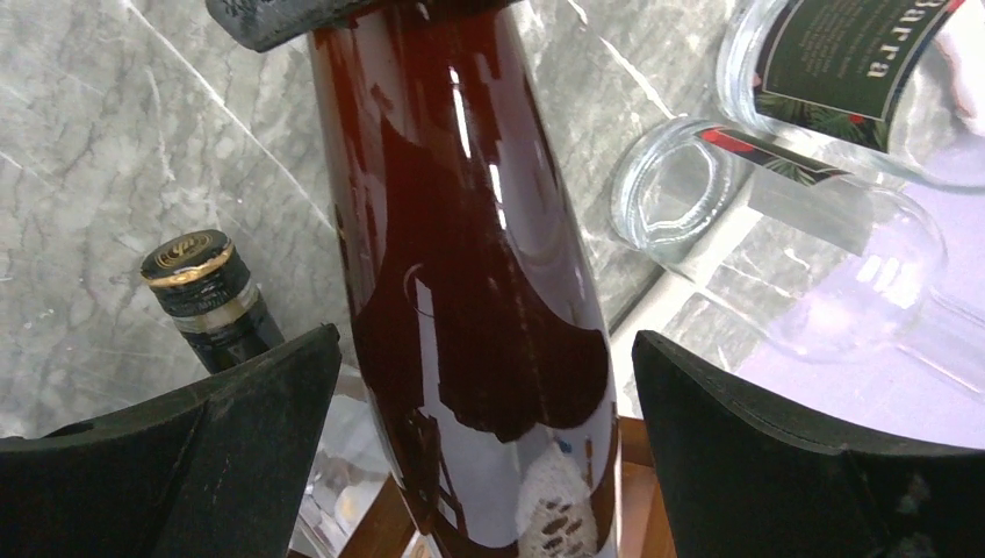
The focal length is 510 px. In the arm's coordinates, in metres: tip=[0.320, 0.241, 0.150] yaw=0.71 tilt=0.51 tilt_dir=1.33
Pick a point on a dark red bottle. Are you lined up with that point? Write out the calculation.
Dark red bottle: pixel (480, 326)
Where the gripper would land: (482, 339)
Error right in the image ≈ -0.011 m
Error up in the image ≈ 0.028 m
Image right, in the arm's axes = (cos(yaw), sin(yaw)) = (cos(0.71), sin(0.71)) = (0.758, 0.652)
Image up, in the arm's axes = (-sin(yaw), cos(yaw)) = (-0.652, 0.758)
Move = error right · image right + error up · image up = -0.011 · (0.758, 0.652) + 0.028 · (-0.652, 0.758) = (-0.027, 0.014) m
Goal = tip + move = (0.320, 0.241) + (-0.027, 0.014) = (0.293, 0.255) m
Length of the move = √((-0.027)² + 0.014²) = 0.030 m
Lined up (within 0.02 m)? 0.030 ≥ 0.02, so no
